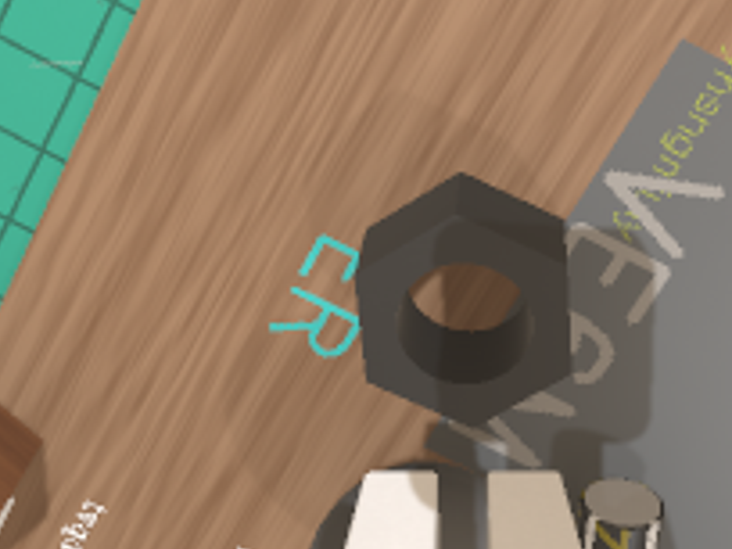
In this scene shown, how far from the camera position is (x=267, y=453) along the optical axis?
0.243 m

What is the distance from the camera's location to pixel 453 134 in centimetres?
21.3

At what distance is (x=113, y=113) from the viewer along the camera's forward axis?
218mm

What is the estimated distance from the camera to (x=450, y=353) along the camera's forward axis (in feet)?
0.725

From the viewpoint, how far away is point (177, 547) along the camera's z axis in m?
0.254

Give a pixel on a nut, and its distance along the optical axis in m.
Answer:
(446, 353), 0.221 m
